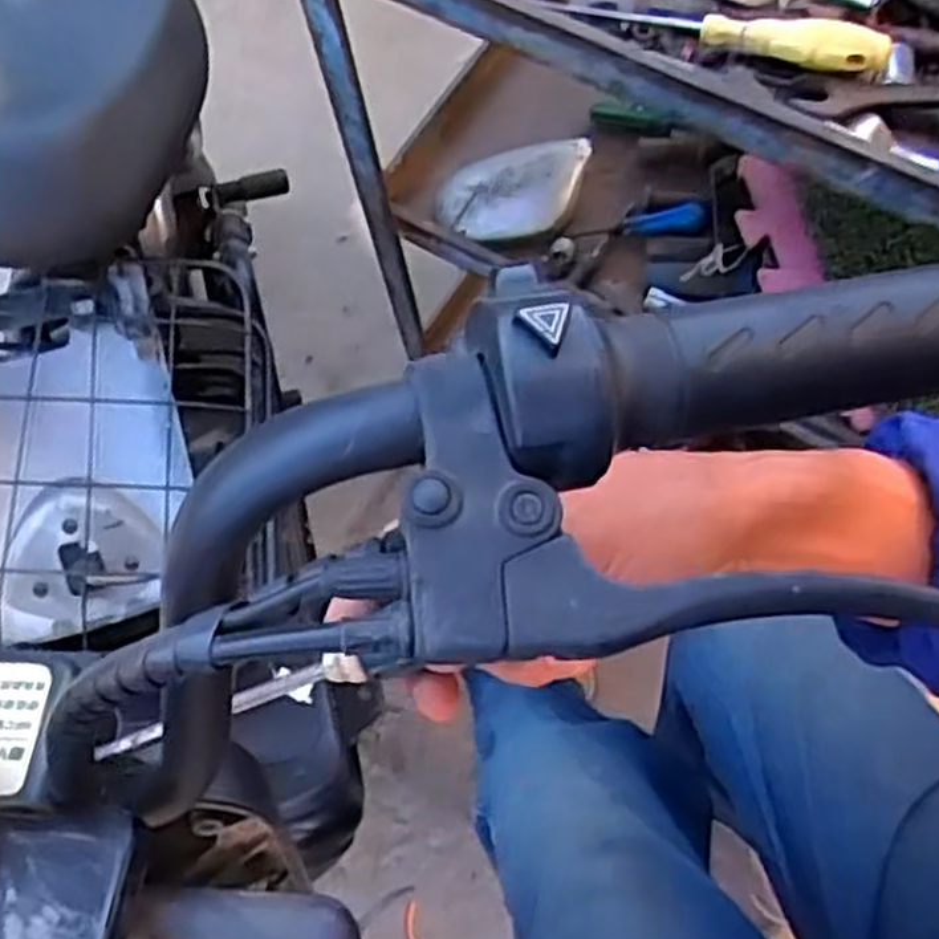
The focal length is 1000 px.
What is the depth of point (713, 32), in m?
0.60
